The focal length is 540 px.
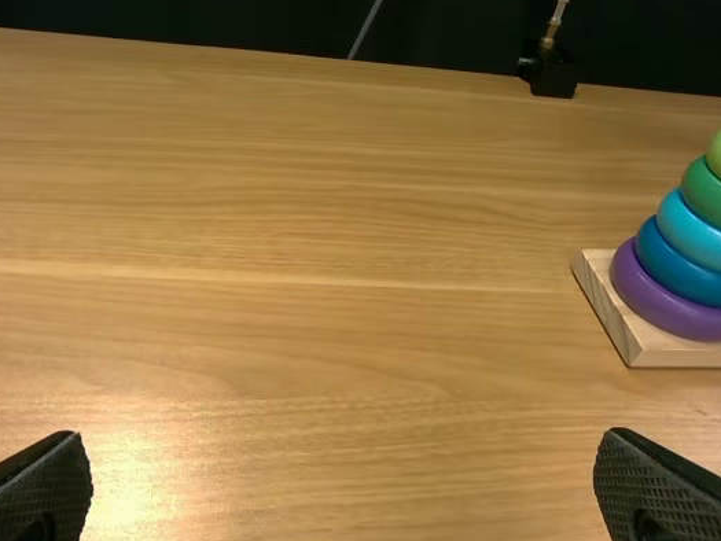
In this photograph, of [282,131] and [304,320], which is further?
[282,131]

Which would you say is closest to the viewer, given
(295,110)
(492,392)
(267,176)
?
(492,392)

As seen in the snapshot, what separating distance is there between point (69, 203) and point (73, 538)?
31.0 centimetres

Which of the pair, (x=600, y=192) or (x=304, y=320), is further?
(x=600, y=192)

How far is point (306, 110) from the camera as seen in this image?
0.478 metres

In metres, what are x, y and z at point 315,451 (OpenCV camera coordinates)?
(-0.020, 0.078, 0.231)

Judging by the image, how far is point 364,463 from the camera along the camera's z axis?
230 mm

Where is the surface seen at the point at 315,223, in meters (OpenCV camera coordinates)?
(-0.030, -0.031, 0.355)

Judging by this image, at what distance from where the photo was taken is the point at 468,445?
24.5 centimetres

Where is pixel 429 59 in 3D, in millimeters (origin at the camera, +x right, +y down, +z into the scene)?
(85, -262, 672)

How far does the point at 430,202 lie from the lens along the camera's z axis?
1.289ft

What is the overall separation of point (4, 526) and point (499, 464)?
0.214 metres

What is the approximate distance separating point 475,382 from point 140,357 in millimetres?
166

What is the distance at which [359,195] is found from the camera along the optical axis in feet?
1.267

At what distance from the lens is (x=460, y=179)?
42.5 centimetres

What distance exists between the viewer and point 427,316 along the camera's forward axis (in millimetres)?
304

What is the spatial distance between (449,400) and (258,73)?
15.47 inches

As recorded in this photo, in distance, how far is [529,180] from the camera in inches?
17.23

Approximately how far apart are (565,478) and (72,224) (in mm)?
303

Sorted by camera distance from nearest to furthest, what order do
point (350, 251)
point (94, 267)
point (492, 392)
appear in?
point (492, 392) < point (94, 267) < point (350, 251)

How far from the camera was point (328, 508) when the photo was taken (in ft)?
0.697

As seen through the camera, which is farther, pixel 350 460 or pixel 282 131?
pixel 282 131

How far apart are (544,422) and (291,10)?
0.502 metres
